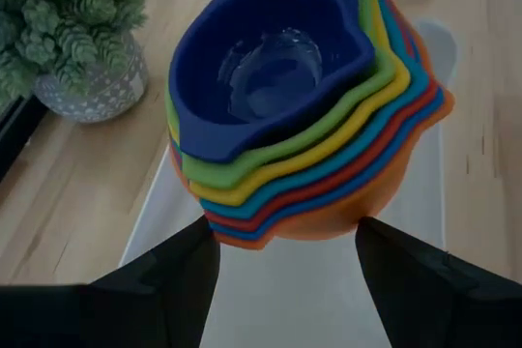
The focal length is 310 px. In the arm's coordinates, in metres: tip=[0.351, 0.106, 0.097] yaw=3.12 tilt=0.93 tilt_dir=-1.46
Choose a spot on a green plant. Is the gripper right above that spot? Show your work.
Green plant: pixel (25, 39)
Spot straight below the gripper: (296, 232)
Gap right in the image ≈ -0.148 m
Gap up in the image ≈ 0.121 m
Image right, in the arm's axes = (cos(yaw), sin(yaw)) = (cos(3.12), sin(3.12)) = (-1.000, 0.022)
Image up, in the arm's axes = (-sin(yaw), cos(yaw)) = (-0.022, -1.000)
Move = gap right × image right + gap up × image up = -0.148 × (-1.000, 0.022) + 0.121 × (-0.022, -1.000) = (0.145, -0.124) m
Goal = tip + move = (0.351, 0.106) + (0.145, -0.124) = (0.496, -0.018) m
Length of the move = √(0.145² + (-0.124)²) = 0.191 m
Lined up (within 0.02 m)? 0.191 ≥ 0.02, so no
